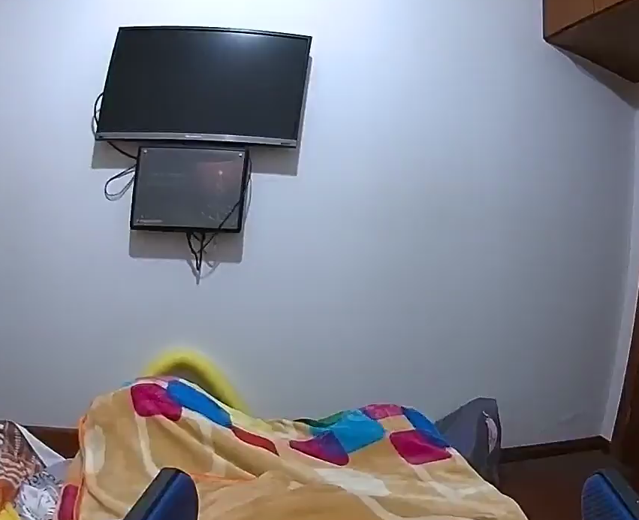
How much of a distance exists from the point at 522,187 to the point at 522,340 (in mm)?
687

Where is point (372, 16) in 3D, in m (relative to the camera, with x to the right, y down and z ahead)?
(0.178, -1.015, 1.714)

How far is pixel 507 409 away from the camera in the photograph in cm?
190.9

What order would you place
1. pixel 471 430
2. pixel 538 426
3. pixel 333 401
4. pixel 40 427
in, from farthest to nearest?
1. pixel 538 426
2. pixel 333 401
3. pixel 471 430
4. pixel 40 427

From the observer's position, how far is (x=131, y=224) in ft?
4.959

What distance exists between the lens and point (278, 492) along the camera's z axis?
1.854 ft

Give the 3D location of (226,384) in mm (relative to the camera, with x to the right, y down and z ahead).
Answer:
(-352, 446, 1645)

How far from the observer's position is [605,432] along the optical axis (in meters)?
2.004

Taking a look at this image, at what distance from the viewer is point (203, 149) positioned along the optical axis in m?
1.549

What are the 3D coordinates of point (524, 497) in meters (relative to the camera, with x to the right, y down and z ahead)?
(0.841, 0.972, 1.598)

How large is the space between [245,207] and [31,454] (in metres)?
1.068

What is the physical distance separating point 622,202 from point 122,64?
233.1 cm

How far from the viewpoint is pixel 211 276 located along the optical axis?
164.3 centimetres

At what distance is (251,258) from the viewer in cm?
166.9

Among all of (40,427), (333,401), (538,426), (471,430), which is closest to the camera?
(40,427)

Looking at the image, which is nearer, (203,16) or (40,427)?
(40,427)

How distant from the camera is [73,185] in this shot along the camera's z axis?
153.1 cm

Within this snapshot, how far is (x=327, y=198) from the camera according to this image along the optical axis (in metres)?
1.713

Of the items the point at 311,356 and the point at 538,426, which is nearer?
the point at 311,356

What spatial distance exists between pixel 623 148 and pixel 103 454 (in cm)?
250.5

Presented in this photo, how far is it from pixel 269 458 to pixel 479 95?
5.492ft

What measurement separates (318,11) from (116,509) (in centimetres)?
176.5

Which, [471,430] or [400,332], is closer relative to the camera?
[471,430]
